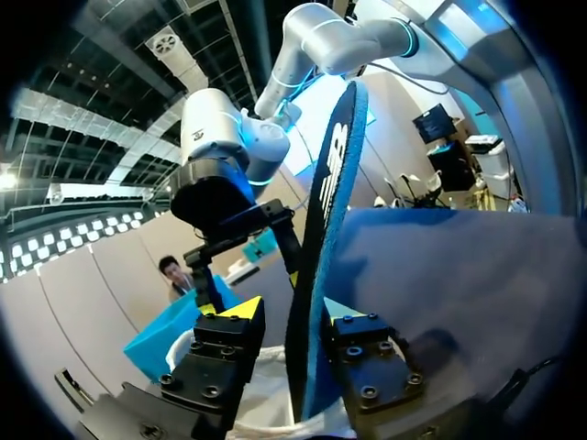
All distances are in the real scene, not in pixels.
Between the point at <164, 363> and the point at <161, 333>, the distance is 12.0 cm.
In this image, the depth of the point at <161, 333> is roughly 31.0 cm.
As the crow flies, the point at <191, 102> to the point at <418, 96> is 298.8 cm.
Along the camera's viewing axis, the point at <191, 102> is 24.6 cm out.
Measured in 3D, the distance from the point at <226, 191> to the point at <423, 146> is 268.5 cm.
The scene depth at the point at <418, 96> is 184.6 cm.
The distance from the camera to the point at <164, 363> is 31.8 cm.
